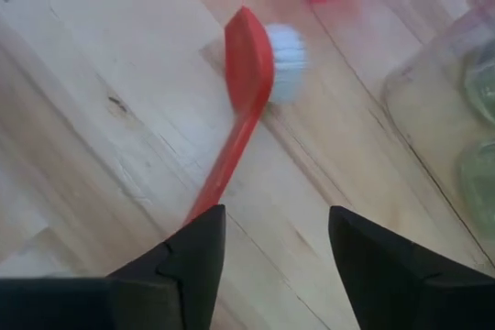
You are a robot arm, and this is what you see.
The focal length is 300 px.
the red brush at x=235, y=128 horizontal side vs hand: left
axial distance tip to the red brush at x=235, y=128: 5.3 cm
